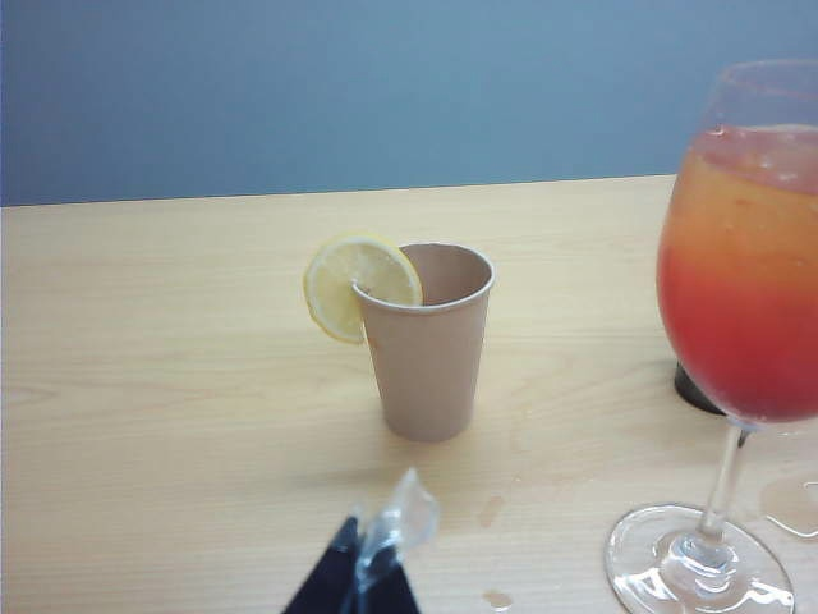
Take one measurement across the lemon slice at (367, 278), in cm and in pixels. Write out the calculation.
Actual size ~ 5.8 cm
Edge pixels: (309, 315), (405, 254)
Apparent size = sqrt((405 - 309)**2 + (315 - 254)**2) = 114 px
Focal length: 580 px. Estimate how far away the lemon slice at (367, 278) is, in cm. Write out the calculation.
Distance = focal length * actual size / apparent size = 580 * 5.8 / 114 = 29.5 cm
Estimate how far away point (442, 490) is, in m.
0.29
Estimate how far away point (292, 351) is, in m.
0.41
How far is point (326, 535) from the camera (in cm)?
27.4
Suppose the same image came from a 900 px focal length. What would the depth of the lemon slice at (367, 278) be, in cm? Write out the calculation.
Distance = focal length * actual size / apparent size = 900 * 5.8 / 114 = 45.8 cm
